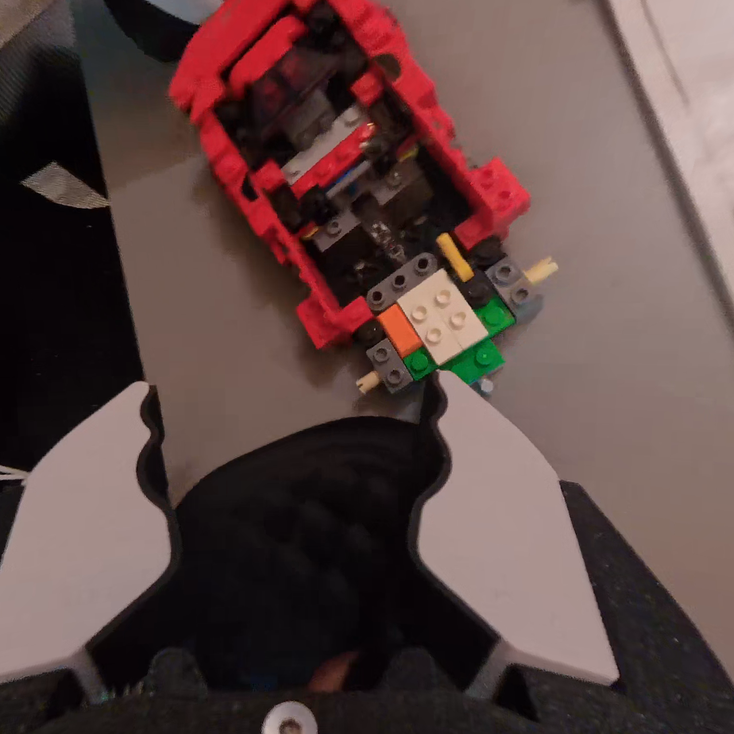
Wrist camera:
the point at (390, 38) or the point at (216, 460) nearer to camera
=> point at (390, 38)
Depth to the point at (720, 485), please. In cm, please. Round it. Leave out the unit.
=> 13
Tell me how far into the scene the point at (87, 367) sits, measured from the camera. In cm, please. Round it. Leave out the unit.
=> 21
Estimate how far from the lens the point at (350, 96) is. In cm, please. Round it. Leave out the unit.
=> 16
